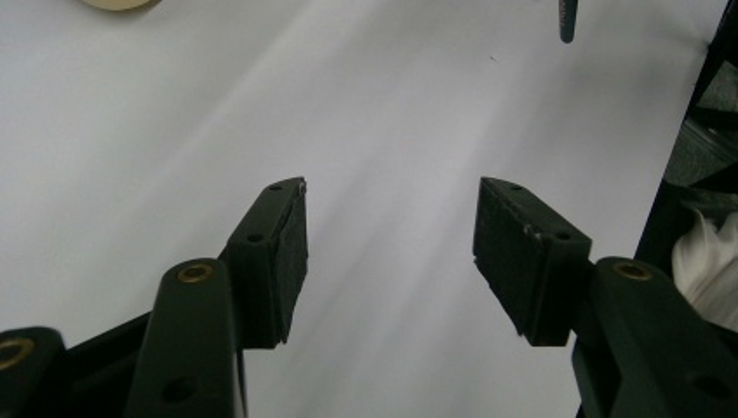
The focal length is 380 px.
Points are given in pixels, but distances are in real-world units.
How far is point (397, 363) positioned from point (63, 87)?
182 millimetres

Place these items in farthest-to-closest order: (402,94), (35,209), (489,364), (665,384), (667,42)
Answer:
(667,42)
(402,94)
(489,364)
(35,209)
(665,384)

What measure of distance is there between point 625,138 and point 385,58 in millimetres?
150

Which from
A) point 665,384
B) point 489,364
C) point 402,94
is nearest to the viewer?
point 665,384

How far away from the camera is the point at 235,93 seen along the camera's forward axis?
173 mm

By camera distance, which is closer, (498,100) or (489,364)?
(489,364)

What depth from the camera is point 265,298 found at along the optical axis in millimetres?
75

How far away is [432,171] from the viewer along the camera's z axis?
187mm

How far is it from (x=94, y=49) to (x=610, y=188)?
265 millimetres

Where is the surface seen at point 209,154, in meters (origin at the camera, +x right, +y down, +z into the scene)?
(-0.069, -0.024, 0.164)

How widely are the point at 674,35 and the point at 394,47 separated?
20.3cm

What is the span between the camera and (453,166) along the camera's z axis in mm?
190

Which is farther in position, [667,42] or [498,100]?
[667,42]

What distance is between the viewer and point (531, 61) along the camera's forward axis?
218mm

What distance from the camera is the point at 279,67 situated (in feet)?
0.594

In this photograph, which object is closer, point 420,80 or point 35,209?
point 35,209

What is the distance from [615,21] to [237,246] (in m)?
0.283

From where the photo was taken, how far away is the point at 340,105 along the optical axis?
184mm

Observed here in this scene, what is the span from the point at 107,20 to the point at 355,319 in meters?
0.173

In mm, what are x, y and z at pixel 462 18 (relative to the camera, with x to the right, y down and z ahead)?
(54, -108, 214)

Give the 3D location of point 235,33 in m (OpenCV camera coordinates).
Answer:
(-0.063, -0.084, 0.180)

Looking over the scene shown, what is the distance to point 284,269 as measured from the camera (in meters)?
0.081

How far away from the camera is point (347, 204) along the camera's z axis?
17.3 cm
